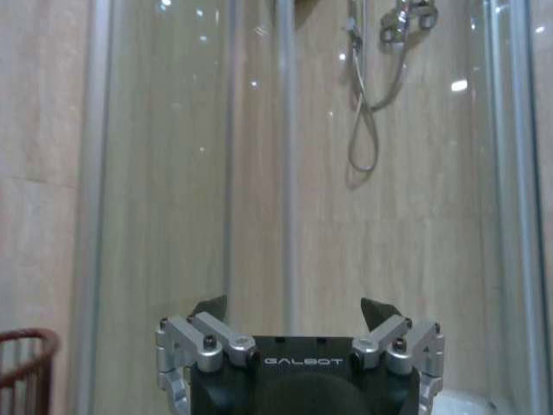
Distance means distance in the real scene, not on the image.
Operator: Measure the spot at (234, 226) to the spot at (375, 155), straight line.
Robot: 61.2 cm
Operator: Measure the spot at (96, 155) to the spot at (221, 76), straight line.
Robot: 52.4 cm
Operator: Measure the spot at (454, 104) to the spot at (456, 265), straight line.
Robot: 44.7 cm
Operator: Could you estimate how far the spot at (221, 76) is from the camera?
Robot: 103.8 cm
